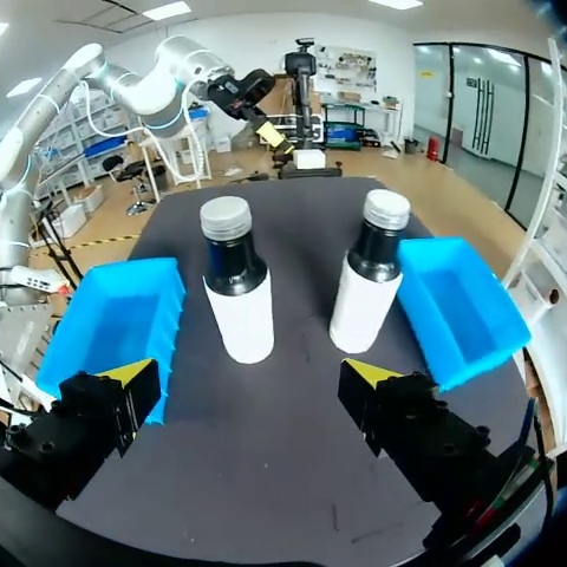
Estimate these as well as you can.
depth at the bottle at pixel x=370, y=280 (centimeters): 21.3
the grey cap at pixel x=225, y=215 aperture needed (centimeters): 3.7
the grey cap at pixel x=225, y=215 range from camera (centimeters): 17.7
